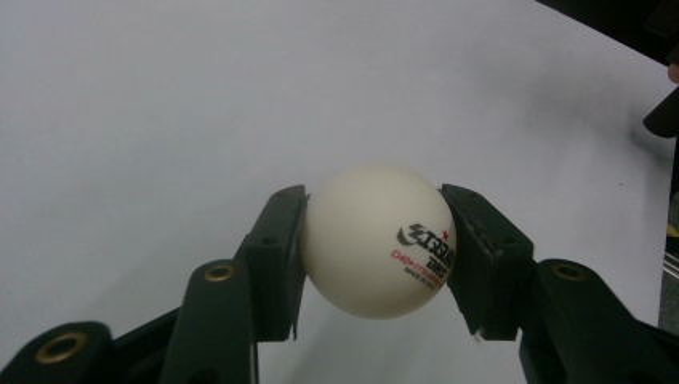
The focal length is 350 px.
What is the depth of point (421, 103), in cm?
25.3
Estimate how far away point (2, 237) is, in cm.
14.5
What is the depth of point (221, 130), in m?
0.20
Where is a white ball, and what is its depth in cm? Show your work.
Pixel: (378, 236)
Endpoints: (301, 241), (455, 241)
Apparent size = 455 - 301 = 154 px
True size ≈ 3.3 cm
Distance from the camera = focal length · true size / apparent size = 350 · 3.3 / 154 = 7.5 cm
